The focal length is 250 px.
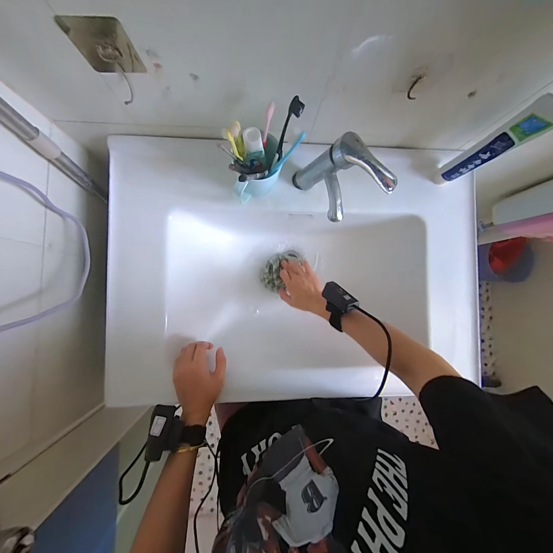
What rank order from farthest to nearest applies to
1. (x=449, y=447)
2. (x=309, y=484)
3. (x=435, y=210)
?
(x=435, y=210)
(x=449, y=447)
(x=309, y=484)

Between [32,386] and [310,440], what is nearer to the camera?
[310,440]

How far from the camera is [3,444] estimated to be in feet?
1.144

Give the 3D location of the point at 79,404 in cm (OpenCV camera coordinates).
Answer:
(-37.3, 24.2, 48.2)

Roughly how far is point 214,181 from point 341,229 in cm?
30.2

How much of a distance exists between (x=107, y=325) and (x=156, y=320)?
3.11 inches

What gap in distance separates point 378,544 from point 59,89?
2.223 ft

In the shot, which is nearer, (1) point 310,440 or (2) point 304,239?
(1) point 310,440

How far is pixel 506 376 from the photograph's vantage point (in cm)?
132.4

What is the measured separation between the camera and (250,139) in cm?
37.1

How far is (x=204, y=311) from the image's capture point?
0.553 metres

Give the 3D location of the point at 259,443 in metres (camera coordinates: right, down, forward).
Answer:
(-0.026, 0.255, 0.389)

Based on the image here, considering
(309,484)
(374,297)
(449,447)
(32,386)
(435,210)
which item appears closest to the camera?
(309,484)

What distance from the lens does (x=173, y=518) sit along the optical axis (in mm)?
327

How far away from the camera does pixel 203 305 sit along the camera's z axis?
552 mm

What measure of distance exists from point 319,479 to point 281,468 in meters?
0.057

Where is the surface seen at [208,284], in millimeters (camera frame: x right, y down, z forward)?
(-149, 18, 561)

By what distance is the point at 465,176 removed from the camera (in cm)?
50.1

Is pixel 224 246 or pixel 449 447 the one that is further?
pixel 224 246

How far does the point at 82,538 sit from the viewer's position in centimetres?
55.0

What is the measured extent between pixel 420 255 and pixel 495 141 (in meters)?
0.211

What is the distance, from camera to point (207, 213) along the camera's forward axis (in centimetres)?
52.9

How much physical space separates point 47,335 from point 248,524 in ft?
1.318
